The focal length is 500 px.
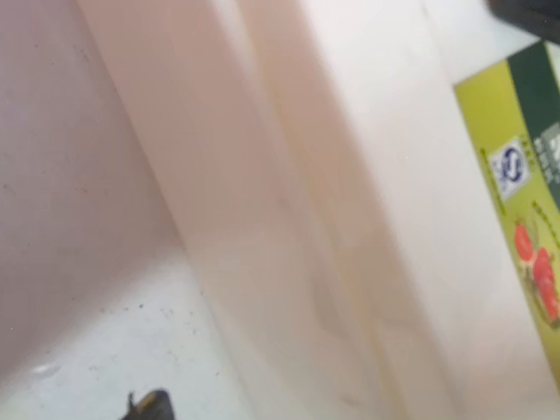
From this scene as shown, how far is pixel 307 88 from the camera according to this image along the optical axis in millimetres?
70

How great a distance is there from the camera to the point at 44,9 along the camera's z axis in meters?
0.128

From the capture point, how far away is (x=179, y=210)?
0.434ft

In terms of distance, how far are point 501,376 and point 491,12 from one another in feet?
0.192

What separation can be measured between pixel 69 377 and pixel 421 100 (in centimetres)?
10.1

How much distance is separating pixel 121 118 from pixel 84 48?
1.8 cm

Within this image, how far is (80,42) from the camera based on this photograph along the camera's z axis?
0.131 m

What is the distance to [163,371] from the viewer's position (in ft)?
0.458

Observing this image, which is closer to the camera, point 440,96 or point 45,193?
point 440,96

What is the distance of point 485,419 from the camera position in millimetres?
76

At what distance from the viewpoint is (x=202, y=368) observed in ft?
0.473

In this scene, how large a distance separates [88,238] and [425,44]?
9.3 cm

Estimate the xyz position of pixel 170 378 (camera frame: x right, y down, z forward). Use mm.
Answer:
(-25, 38, 141)

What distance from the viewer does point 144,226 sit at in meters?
0.138

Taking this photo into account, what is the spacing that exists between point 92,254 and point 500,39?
0.340ft

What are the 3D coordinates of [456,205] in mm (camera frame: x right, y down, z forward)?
(28, -1, 76)

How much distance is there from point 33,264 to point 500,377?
10.2cm

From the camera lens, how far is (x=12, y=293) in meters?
0.126

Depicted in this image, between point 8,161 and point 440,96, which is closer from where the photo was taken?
point 440,96

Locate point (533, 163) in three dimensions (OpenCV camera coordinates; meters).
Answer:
(0.047, -0.008, 0.085)
